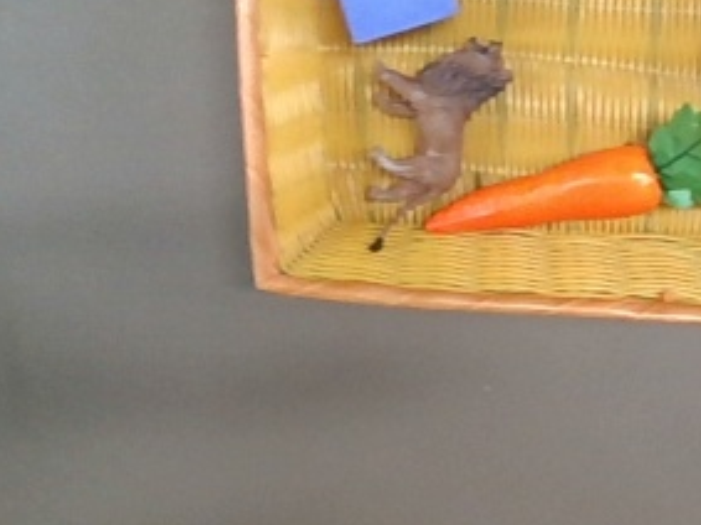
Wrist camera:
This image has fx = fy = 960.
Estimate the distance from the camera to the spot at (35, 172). The depth is 64.4 centimeters.
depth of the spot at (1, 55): 63.3 centimeters, roughly.
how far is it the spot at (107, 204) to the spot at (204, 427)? I get 15.7 centimeters.
